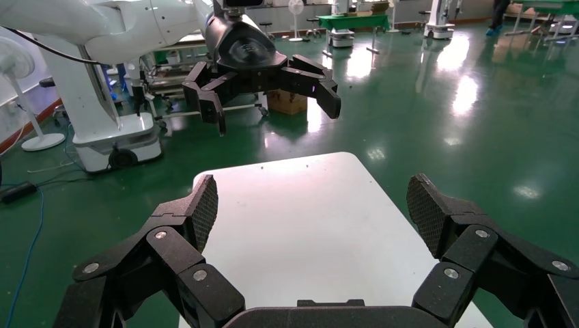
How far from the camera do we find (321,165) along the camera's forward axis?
103.9 centimetres

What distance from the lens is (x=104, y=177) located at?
2195 mm

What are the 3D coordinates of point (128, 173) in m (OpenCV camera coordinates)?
(-1.223, 0.044, 2.228)

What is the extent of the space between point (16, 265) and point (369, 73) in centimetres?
414.0

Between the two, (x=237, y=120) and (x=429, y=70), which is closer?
(x=237, y=120)

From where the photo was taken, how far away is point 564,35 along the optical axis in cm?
634.7

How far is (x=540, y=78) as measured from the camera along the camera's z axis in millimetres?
3912

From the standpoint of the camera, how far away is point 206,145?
8.314 ft

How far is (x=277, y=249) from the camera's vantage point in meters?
0.730

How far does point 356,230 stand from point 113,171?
2127 millimetres

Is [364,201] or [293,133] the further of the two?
[293,133]

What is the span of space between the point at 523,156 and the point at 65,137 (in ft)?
13.085

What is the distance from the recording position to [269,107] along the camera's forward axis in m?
3.188

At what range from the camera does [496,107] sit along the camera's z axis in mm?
3090

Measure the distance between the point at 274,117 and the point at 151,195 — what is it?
1443 millimetres

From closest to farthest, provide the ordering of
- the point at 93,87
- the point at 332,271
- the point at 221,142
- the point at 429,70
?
the point at 332,271
the point at 93,87
the point at 221,142
the point at 429,70

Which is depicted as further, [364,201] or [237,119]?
[237,119]

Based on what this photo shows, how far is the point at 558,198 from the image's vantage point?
6.004 feet

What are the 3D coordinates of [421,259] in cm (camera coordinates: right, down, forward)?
(30.0, 21.1, 68.2)

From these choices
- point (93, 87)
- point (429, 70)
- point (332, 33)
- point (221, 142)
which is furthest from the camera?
point (332, 33)

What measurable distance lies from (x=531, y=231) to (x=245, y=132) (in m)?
2.148

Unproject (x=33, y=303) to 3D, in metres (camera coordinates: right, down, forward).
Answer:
(-1.165, 0.613, 1.337)

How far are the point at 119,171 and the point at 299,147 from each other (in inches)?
55.12
